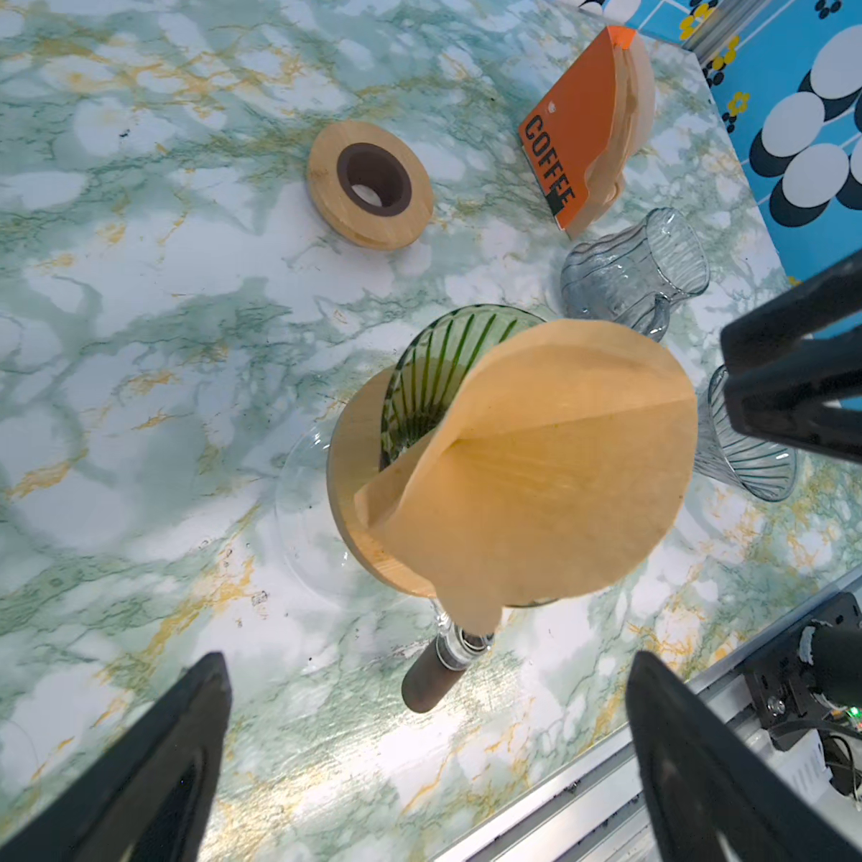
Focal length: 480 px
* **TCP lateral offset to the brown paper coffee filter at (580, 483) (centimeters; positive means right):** 5.8
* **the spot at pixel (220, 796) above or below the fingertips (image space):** below
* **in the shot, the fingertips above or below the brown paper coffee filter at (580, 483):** below
